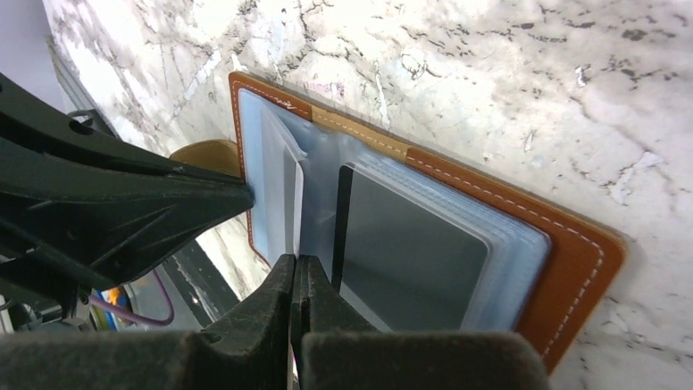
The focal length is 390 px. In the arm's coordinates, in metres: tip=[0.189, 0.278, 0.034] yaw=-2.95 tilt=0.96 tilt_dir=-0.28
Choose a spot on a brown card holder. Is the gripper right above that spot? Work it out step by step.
Brown card holder: at (586, 255)
Where the gripper would land: (324, 249)
Gap right in the picture ≈ 0.083 m
Gap up in the picture ≈ 0.038 m
Picture right, in the arm's axes = (cos(yaw), sin(yaw)) = (cos(-2.95), sin(-2.95)) = (-0.982, -0.190)
Picture up, in the arm's axes = (-sin(yaw), cos(yaw)) = (0.190, -0.982)
Move = gap right × picture right + gap up × picture up = 0.083 × (-0.982, -0.190) + 0.038 × (0.190, -0.982) = (-0.074, -0.053) m
Target = tip + move = (0.189, 0.278) + (-0.074, -0.053) = (0.115, 0.225) m
Length of the move = √((-0.074)² + (-0.053)²) = 0.091 m
Lined up (within 0.02 m)? 0.091 ≥ 0.02, so no
